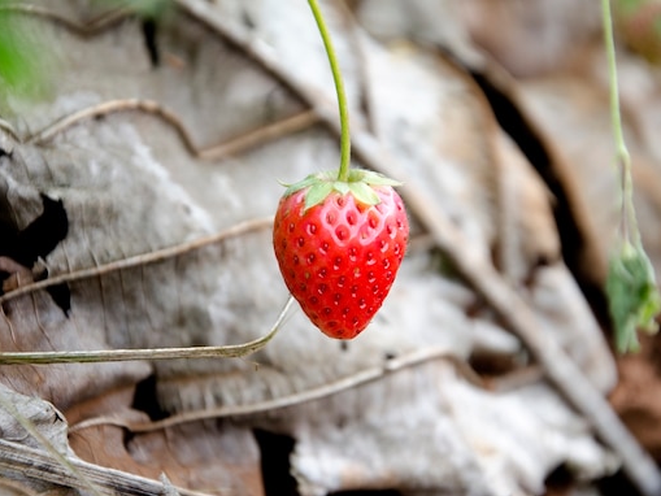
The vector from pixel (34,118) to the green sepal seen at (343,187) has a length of 70 millimeters.
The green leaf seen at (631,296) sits 339 millimeters from the camera.
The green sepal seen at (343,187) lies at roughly 274 millimeters from the camera.
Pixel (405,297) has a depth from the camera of 349 millimeters.
